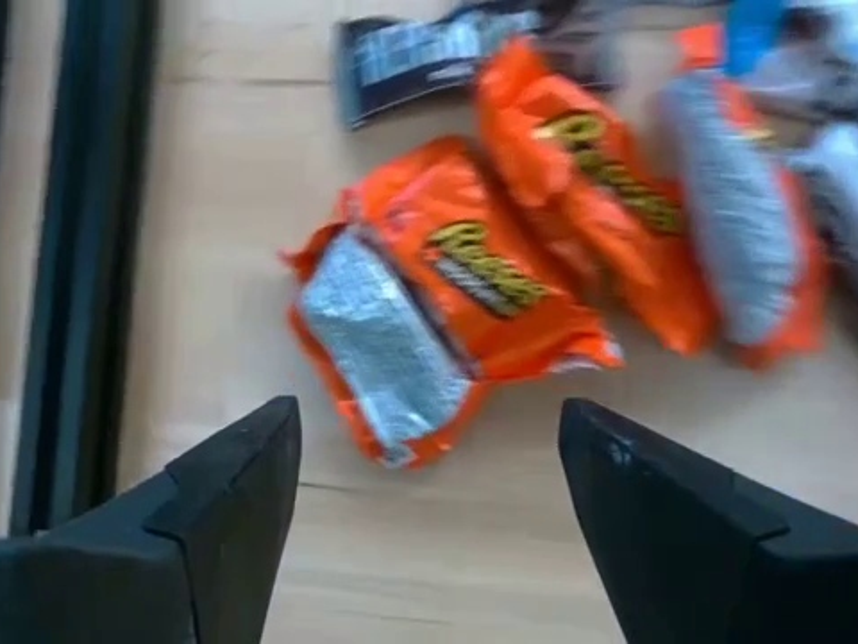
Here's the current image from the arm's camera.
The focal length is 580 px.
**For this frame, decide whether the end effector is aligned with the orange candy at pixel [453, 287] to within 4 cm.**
yep

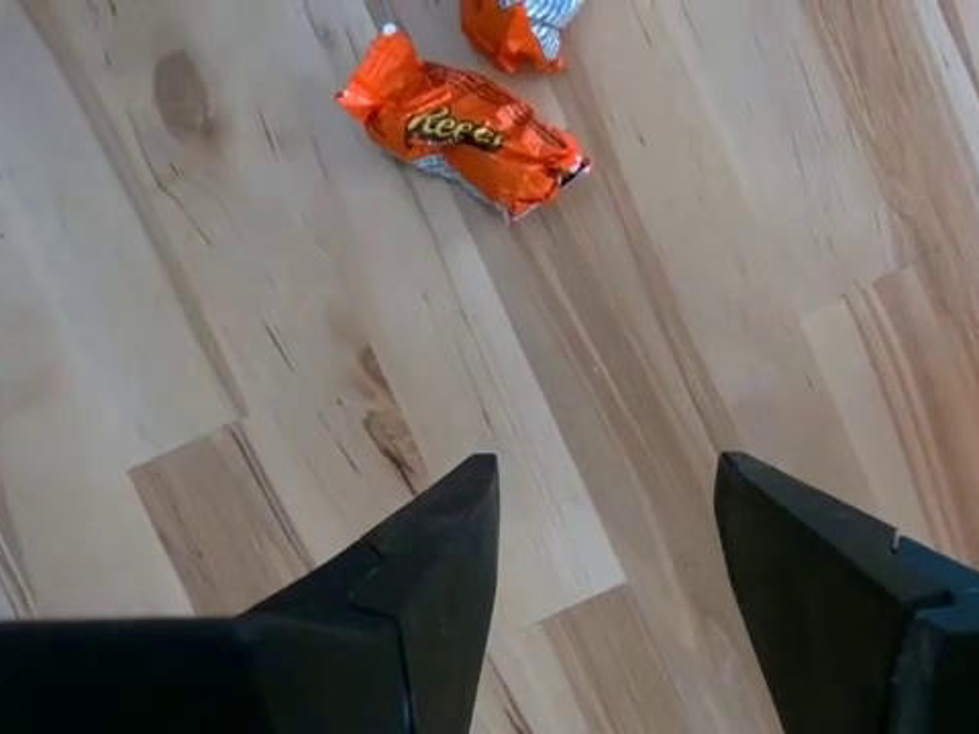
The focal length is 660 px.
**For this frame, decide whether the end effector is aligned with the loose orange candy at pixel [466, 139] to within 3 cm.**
nope

